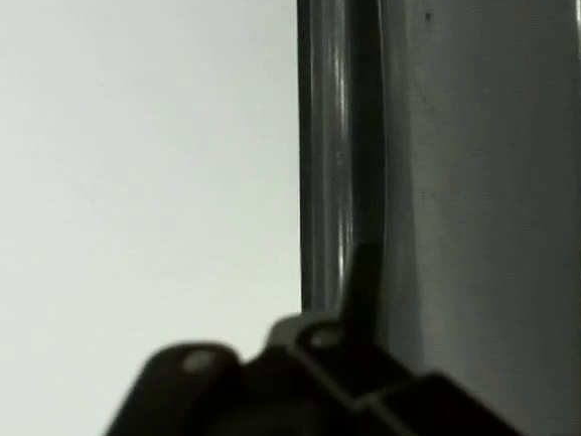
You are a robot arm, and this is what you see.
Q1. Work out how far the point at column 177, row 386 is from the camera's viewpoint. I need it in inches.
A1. 4.3 in

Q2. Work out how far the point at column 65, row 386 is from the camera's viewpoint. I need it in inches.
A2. 28.2 in

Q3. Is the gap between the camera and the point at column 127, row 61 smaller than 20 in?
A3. no

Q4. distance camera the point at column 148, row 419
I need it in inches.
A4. 4.1 in

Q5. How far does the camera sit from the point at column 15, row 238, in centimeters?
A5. 68.5 cm

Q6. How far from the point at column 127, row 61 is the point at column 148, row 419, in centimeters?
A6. 60.0 cm

